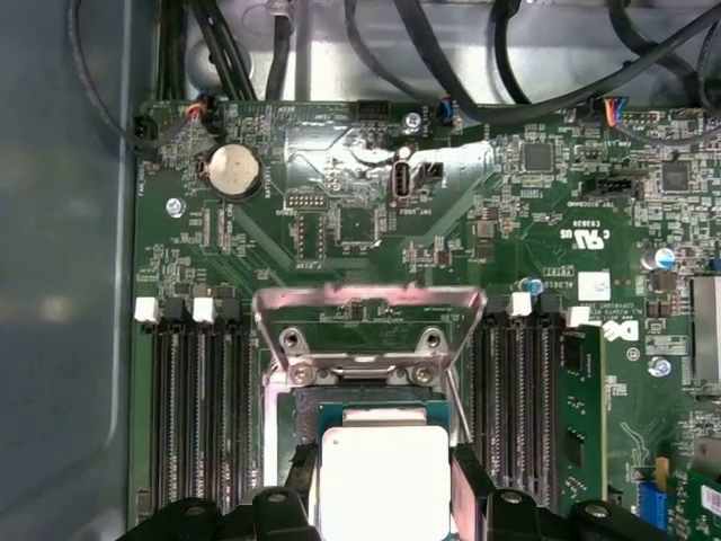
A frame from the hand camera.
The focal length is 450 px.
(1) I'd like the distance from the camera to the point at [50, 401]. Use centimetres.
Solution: 13.1 cm
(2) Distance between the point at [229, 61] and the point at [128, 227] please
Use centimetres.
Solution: 8.3 cm
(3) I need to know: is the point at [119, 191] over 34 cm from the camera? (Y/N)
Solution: N
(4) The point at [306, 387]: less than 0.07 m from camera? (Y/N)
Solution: N
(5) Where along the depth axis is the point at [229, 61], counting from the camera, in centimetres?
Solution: 19.1 cm
